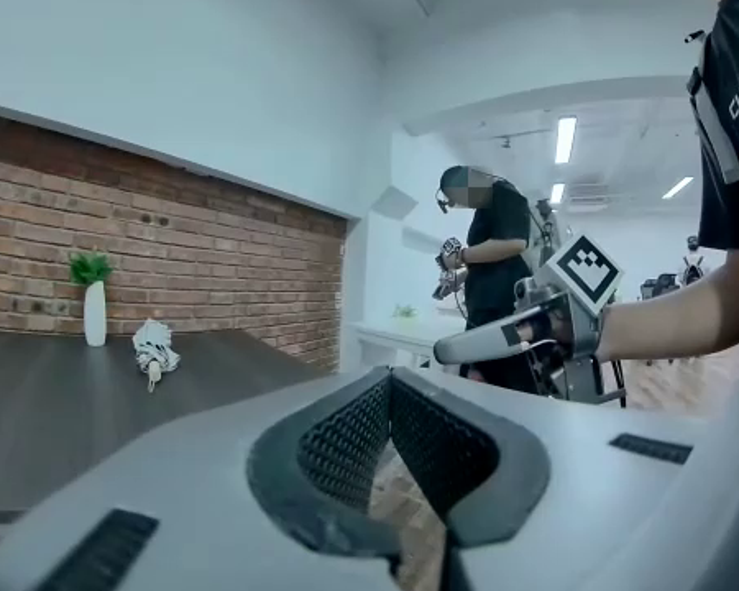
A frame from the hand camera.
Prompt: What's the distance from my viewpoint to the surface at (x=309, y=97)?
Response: 1.109 metres, roughly.

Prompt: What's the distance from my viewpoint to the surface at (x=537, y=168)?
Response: 3.411 metres, roughly.

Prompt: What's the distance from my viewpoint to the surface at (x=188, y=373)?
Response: 0.621 metres, roughly.

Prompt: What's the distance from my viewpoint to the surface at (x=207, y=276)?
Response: 0.996 metres, roughly.

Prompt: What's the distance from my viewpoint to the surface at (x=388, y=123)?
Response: 1.453 metres, roughly.

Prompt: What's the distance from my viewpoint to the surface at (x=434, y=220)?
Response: 2.533 metres, roughly.

